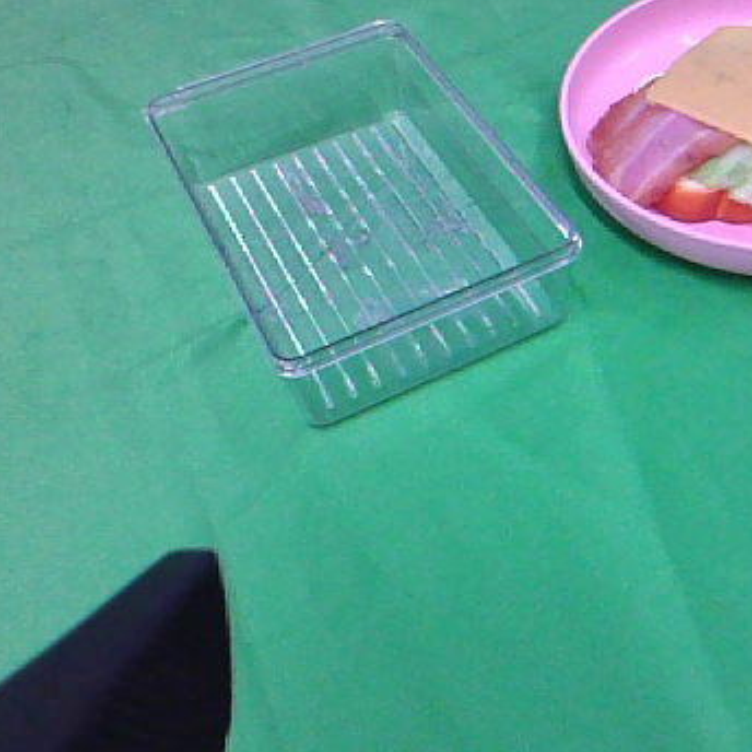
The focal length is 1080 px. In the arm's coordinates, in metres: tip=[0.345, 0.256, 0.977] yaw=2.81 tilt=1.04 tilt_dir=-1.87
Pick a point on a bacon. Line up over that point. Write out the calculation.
Bacon: at (643, 145)
Going straight down, the gripper lands: below the picture
Offset right in the picture ≈ 0.055 m
Offset up in the picture ≈ 0.334 m
Picture right, in the arm's axes = (cos(yaw), sin(yaw)) = (cos(2.81), sin(2.81)) = (-0.946, 0.326)
Picture up, in the arm's axes = (-sin(yaw), cos(yaw)) = (-0.326, -0.946)
Move = offset right · picture right + offset up · picture up = 0.055 · (-0.946, 0.326) + 0.334 · (-0.326, -0.946) = (-0.161, -0.298) m
Goal = tip + move = (0.345, 0.256) + (-0.161, -0.298) = (0.184, -0.042) m
Length of the move = √((-0.161)² + (-0.298)²) = 0.339 m
Lined up to begin with (within 0.02 m)? 0.339 ≥ 0.02, so no
